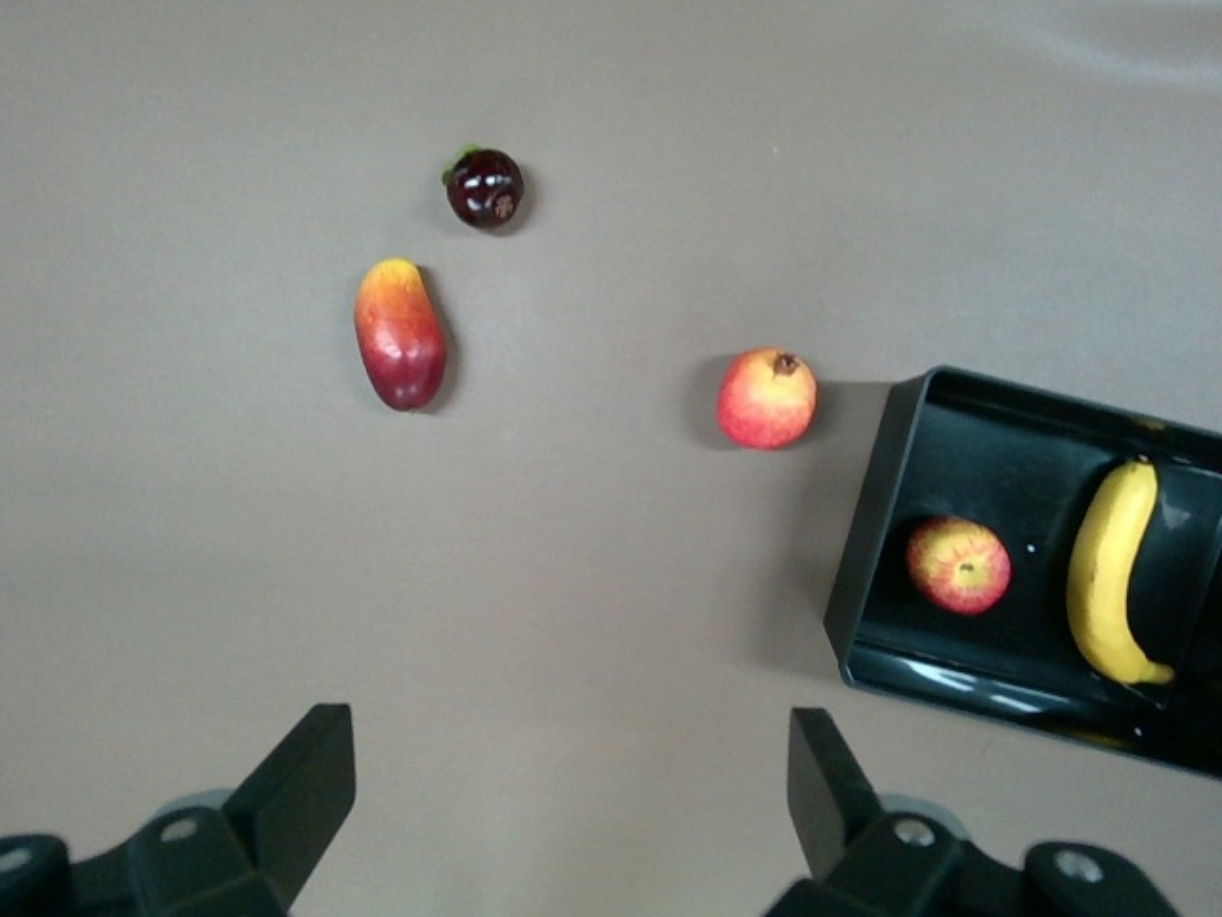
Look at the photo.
### If each object's y is its pixel distance from the top edge of the image, which is farther from zero, the apple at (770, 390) or the banana?
A. the apple
B. the banana
B

### If the image were displayed upside down on a monitor, which of the apple or the banana would a viewer see further down the screen?
A. the banana
B. the apple
B

### If a tracker's offset is estimated x minus true x (rightward positive), and it put the estimate on the banana when the truth was the apple, is the offset positive or negative?
A. negative
B. positive
B

### In 'from the camera, the banana is on the ___ of the apple', which option is correct, left or right?
A. left
B. right
B

### Would the test x > width / 2 evaluate to true for the box at (999, 453)?
A. yes
B. no
A

